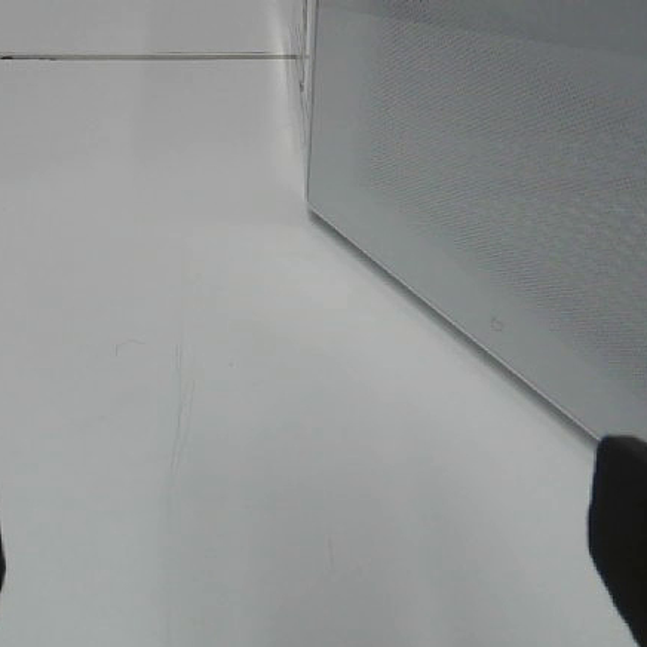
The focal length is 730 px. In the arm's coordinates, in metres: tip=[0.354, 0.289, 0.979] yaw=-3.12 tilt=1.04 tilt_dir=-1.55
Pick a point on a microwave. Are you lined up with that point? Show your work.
Microwave: at (552, 163)
Where the gripper would land if it went straight down: below the picture
Error right in the picture ≈ 0.128 m
Error up in the picture ≈ 0.234 m
Picture right, in the arm's axes = (cos(yaw), sin(yaw)) = (cos(-3.12), sin(-3.12)) = (-1.000, -0.022)
Picture up, in the arm's axes = (-sin(yaw), cos(yaw)) = (0.022, -1.000)
Move = error right × picture right + error up × picture up = 0.128 × (-1.000, -0.022) + 0.234 × (0.022, -1.000) = (-0.123, -0.237) m
Target = tip + move = (0.354, 0.289) + (-0.123, -0.237) = (0.231, 0.052) m
Length of the move = √((-0.123)² + (-0.237)²) = 0.267 m
Lined up (within 0.02 m)? 0.267 ≥ 0.02, so no
